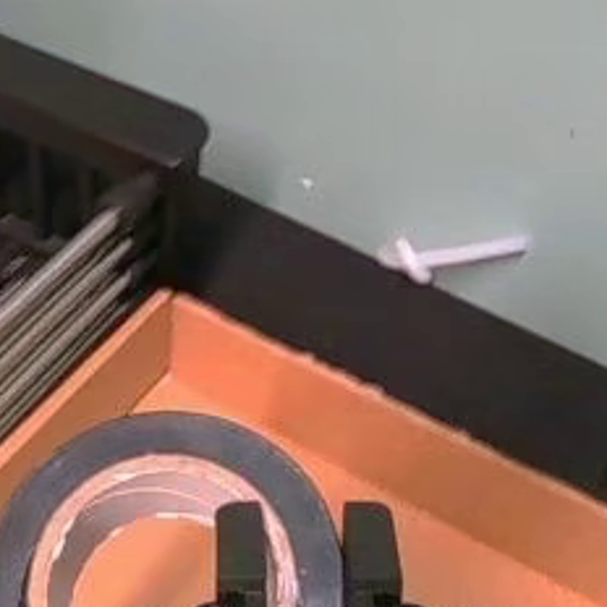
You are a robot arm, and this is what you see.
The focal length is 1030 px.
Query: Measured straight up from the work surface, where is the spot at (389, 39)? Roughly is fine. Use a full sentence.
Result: Relative to the work surface, the height of the spot at (389, 39) is 10 centimeters.
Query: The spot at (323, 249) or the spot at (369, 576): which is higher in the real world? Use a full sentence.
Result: Of the spot at (323, 249) and the spot at (369, 576), the spot at (369, 576) is higher.
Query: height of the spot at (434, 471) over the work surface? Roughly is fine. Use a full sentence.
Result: Relative to the work surface, the height of the spot at (434, 471) is 2 centimeters.
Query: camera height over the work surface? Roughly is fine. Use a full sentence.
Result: The lens's height over the work surface is 29 centimeters.
